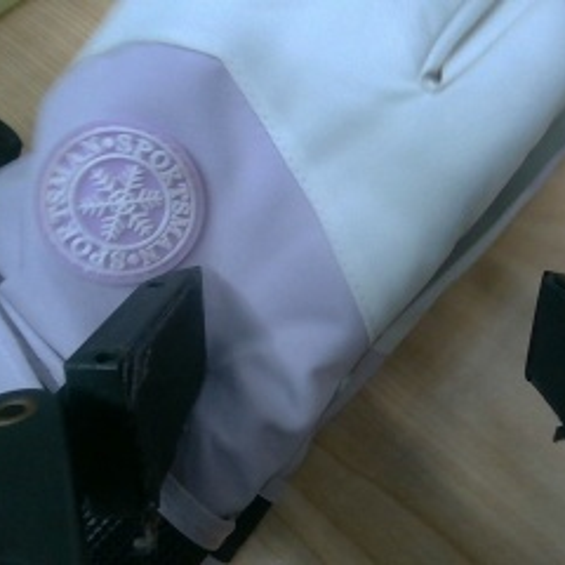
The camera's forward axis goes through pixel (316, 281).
Q: What would the coordinates of the round snowflake badge be in the camera's reference frame (x forward, y left, z up), in cm?
A: (10.9, 4.1, 1.6)
Q: From the gripper camera's point of view, where exactly is the glove? Please answer with x, y, z in cm using the axes x forward, y left, z up.
A: (11.2, 0.6, 3.0)
